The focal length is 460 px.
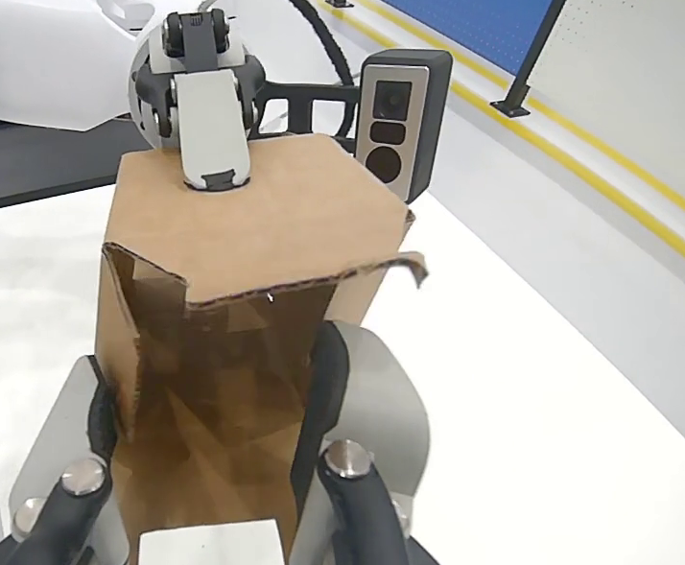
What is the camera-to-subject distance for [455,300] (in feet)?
1.83

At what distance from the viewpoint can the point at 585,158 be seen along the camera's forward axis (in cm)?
222.2

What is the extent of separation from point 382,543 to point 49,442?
63 mm

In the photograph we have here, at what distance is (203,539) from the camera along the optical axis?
0.31 meters

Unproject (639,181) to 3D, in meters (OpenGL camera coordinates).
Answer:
(1.159, 0.387, -2.175)

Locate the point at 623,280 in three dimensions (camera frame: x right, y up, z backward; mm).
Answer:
(891, -6, -1740)

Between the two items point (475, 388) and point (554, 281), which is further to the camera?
point (554, 281)

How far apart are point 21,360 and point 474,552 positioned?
41.3 centimetres

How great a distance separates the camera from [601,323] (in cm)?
157.0

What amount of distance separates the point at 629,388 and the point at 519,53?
226.9cm

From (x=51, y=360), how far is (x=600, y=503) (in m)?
0.49

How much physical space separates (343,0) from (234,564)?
11.253 feet

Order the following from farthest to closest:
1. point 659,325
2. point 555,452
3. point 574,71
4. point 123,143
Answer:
point 574,71 > point 659,325 > point 123,143 > point 555,452

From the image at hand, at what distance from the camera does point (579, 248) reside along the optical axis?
1.82 m

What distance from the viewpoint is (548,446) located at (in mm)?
452

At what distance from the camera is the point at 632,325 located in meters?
1.59

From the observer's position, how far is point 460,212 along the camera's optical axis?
1826 mm

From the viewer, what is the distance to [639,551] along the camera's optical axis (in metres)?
0.40

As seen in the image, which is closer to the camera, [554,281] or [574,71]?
[554,281]

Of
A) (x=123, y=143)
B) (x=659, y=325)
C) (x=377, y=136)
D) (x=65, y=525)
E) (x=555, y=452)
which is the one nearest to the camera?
(x=65, y=525)

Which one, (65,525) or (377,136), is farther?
(377,136)

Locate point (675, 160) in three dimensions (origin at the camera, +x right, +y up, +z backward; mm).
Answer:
(1232, 448, -2071)

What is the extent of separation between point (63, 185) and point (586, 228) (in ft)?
5.81
